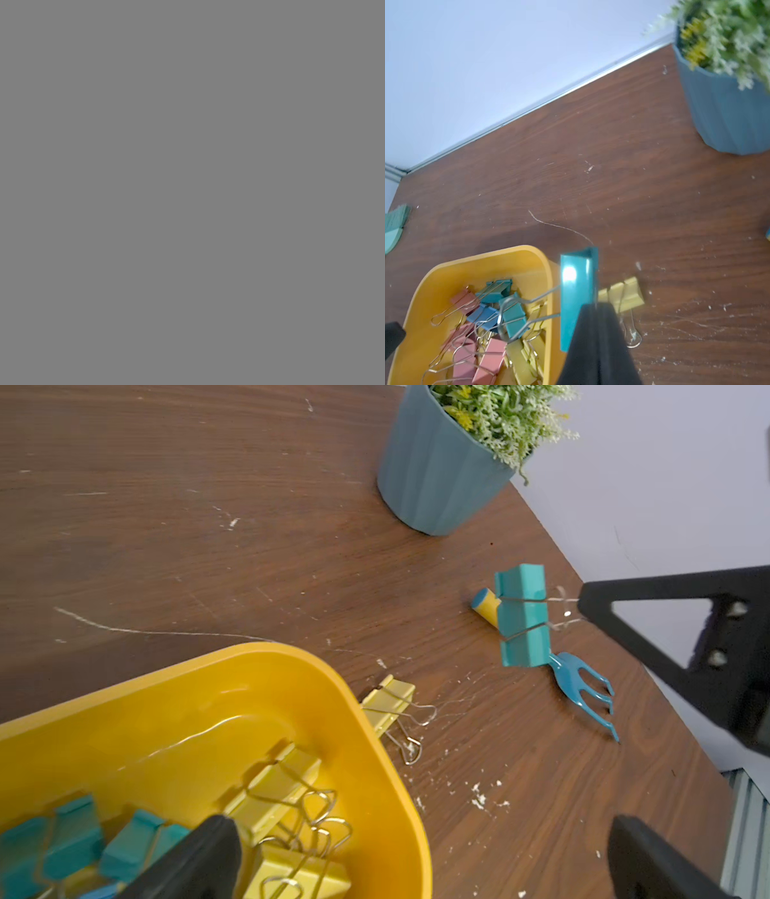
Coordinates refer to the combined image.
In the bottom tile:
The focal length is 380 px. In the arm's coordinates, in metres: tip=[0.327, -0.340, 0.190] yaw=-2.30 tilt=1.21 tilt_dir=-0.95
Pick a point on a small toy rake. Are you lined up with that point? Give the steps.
Small toy rake: pixel (583, 687)
Spot straight below the gripper: (270, 883)
Error right in the image ≈ 0.297 m
Error up in the image ≈ 0.179 m
Image right, in the arm's axes = (cos(yaw), sin(yaw)) = (cos(-2.30), sin(-2.30)) = (-0.666, -0.746)
Image up, in the arm's axes = (-sin(yaw), cos(yaw)) = (0.746, -0.666)
Move = error right × image right + error up × image up = 0.297 × (-0.666, -0.746) + 0.179 × (0.746, -0.666) = (-0.064, -0.341) m
New position = tip + move = (0.327, -0.340) + (-0.064, -0.341) = (0.263, -0.681) m
Length of the move = √((-0.064)² + (-0.341)²) = 0.347 m
Lined up (within 0.02 m)? 0.347 ≥ 0.02, so no
